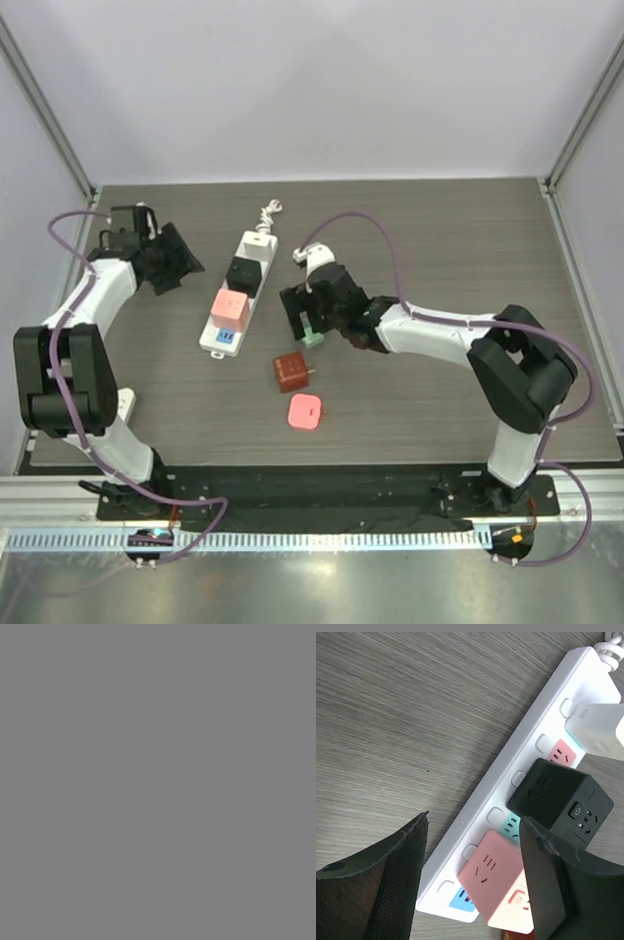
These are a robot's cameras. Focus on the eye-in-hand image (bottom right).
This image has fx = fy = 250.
Distance of the socket at <576, 677> from the lens? A rough figure will do.
9in.
Distance of point <434, 845> from the lens? A rough figure will do.
10in.
Distance of the black plug at <560, 801> from the lens? A rough figure will do.
8in.
Distance of point <501, 677> from the lens? A rough figure will do.
9in.
Distance of point <442, 688> from the lens? A rough figure will do.
8in.
Distance of point <507, 720> from the lens? A rough figure will do.
10in.
Does point <404, 697> sit beyond the 4in mark from the camera? (Y/N)
Y.
